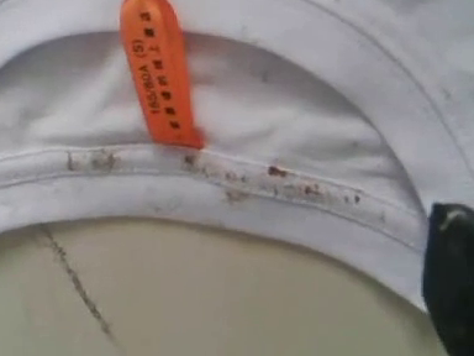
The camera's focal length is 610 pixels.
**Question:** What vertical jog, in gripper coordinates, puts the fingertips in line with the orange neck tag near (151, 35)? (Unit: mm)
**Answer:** up by 25

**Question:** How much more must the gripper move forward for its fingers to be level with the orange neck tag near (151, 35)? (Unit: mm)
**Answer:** 71

